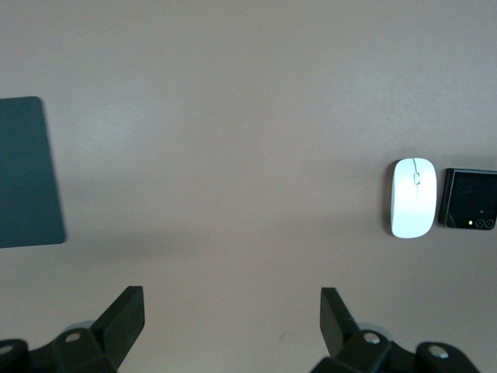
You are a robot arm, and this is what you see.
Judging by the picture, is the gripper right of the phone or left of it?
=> left
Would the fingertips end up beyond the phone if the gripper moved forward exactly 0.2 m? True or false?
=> False.
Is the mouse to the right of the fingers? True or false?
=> True.
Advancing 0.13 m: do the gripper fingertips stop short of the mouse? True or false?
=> True.
